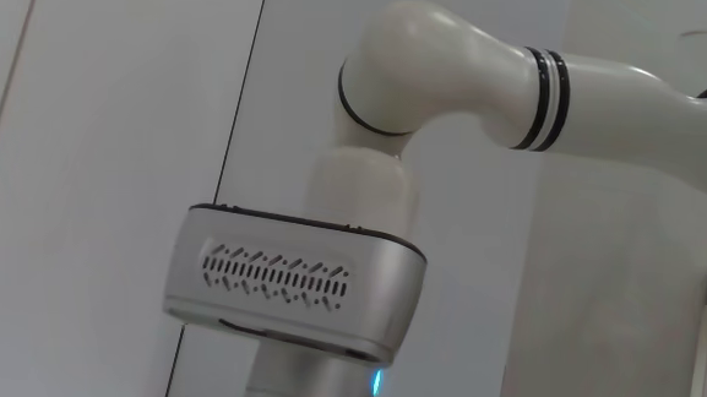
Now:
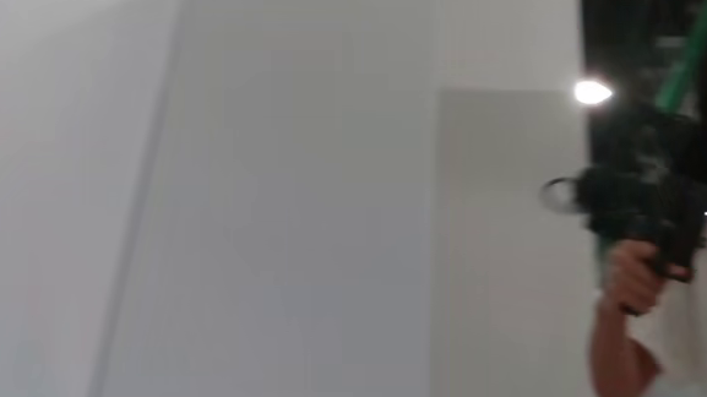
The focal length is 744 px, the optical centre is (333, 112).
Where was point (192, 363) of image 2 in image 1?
[314, 107]
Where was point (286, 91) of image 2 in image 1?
out of view
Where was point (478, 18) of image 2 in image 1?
out of view
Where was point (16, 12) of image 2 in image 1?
out of view
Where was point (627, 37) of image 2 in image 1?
out of view
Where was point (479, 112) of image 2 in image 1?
out of view
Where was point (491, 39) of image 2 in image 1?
out of view
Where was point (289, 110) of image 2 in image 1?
out of view
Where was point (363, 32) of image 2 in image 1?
out of view
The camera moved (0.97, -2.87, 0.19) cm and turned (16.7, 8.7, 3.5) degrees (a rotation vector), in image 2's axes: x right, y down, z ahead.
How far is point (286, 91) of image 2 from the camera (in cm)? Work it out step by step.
Match in image 1: out of view, so can't triangulate
Depth by eye ≈ 105.2 cm
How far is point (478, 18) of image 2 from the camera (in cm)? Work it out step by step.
Match in image 1: out of view, so can't triangulate
Depth by eye ≈ 221.8 cm
